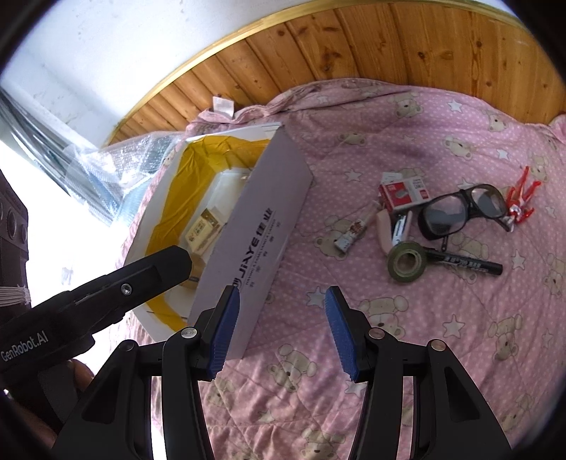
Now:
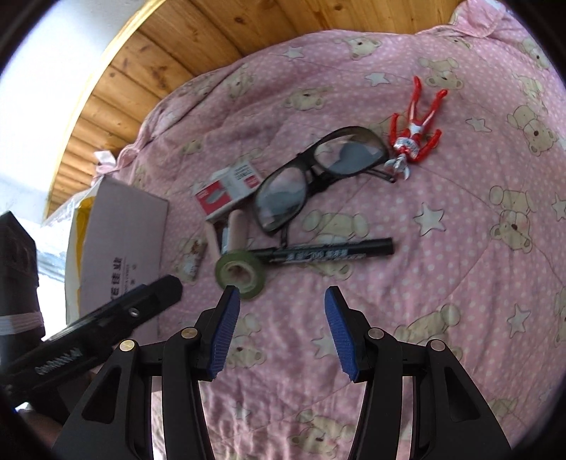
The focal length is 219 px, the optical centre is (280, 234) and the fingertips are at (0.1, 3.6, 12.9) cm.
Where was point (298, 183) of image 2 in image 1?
[460, 210]
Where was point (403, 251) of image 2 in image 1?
[504, 275]
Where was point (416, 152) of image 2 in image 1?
[519, 217]
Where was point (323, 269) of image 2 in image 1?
[460, 273]
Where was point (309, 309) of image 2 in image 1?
[447, 300]
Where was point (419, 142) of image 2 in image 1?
[521, 211]
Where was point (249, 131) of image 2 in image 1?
[416, 152]
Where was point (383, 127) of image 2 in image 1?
[503, 192]
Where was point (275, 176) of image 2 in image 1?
[443, 198]
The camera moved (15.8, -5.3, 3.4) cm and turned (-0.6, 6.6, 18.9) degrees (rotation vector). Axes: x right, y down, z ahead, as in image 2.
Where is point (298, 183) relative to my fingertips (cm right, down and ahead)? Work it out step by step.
Same point in image 1: (460, 210)
Lens distortion: too large to triangulate
Estimated depth ≈ 18.4 cm
Right of the camera = (x - centre x) * depth / focal length = (298 - 280) * 18.4 / 219 = 1.5 cm
Down from the camera = (y - centre y) * depth / focal length = (183 - 234) * 18.4 / 219 = -4.3 cm
Offset = (right, down, depth) - fingertips = (1.5, -4.3, 18.4) - (0.1, 3.6, 12.9) = (1.4, -7.9, 5.5) cm
If I closed now, would that point be between the fingertips? no
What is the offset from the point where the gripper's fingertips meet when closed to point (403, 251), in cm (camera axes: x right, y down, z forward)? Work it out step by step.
Same point in image 1: (504, 275)
Lens distortion: too large to triangulate
Estimated depth ≈ 15.0 cm
Right of the camera ≈ 9.5 cm
Down from the camera ≈ 1.4 cm
Offset = (right, down, depth) - fingertips = (9.5, 1.4, 15.0) - (0.1, 3.6, 12.9) = (9.4, -2.2, 2.1) cm
If I closed now, would that point be between the fingertips? no
